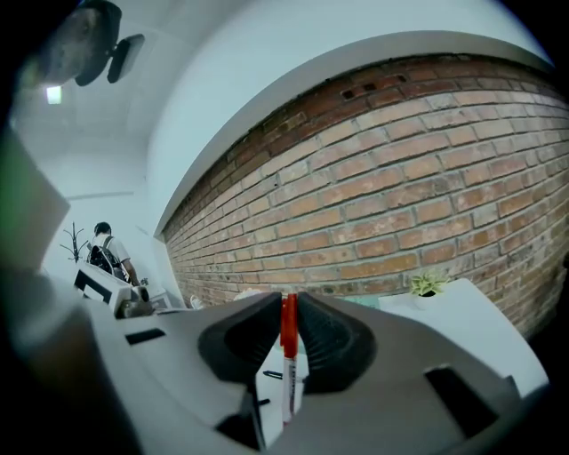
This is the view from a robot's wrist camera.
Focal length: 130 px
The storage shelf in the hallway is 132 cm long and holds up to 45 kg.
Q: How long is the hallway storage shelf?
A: The hallway storage shelf is 132 cm long.
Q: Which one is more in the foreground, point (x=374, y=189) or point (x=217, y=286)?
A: Pretty sure it's point (x=374, y=189).
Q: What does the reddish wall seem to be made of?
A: It seems to be made of bricks with mortar between them.
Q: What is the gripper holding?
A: It is holding a red and white marker or pen between its dark fingers.
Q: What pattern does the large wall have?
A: Rows of staggered bricks
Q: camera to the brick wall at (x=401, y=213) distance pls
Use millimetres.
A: 293 millimeters.
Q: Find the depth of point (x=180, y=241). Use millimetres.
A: Its depth is about 1052 millimeters.
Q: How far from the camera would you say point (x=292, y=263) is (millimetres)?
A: Close to 478 millimeters.
